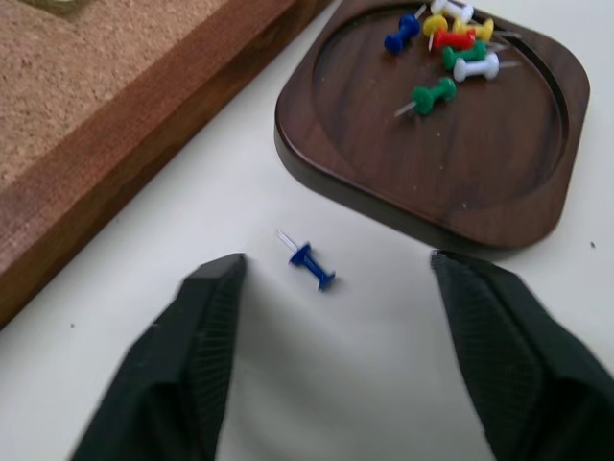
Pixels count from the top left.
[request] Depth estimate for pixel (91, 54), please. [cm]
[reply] 11.5 centimeters
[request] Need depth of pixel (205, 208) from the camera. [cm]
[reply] 11.0 centimeters
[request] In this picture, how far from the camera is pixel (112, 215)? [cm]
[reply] 10.5 centimeters
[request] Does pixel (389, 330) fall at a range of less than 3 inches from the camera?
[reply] no
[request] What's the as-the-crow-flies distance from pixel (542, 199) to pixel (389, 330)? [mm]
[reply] 60 millimeters
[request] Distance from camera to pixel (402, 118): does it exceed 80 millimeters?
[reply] yes
